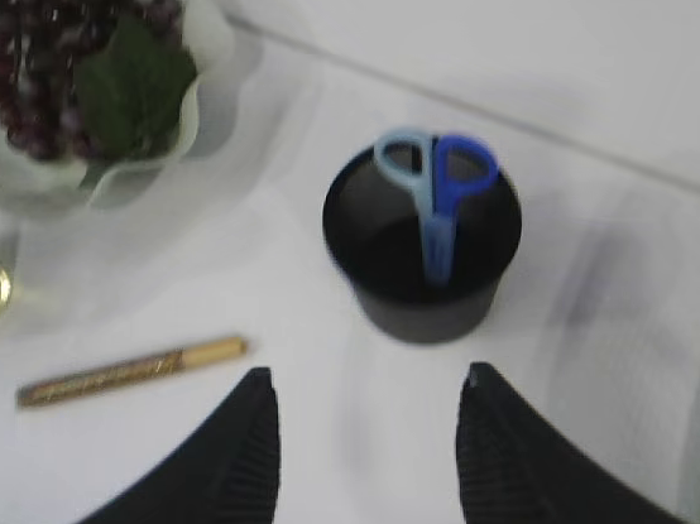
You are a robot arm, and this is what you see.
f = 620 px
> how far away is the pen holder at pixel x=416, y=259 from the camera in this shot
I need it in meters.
0.337 m
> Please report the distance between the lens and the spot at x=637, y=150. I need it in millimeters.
355 mm
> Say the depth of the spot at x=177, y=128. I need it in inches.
14.8 in
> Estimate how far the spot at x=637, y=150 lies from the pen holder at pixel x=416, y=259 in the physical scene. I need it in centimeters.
14.6 cm
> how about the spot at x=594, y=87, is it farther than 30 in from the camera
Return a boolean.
false
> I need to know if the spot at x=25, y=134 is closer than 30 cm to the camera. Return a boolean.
false
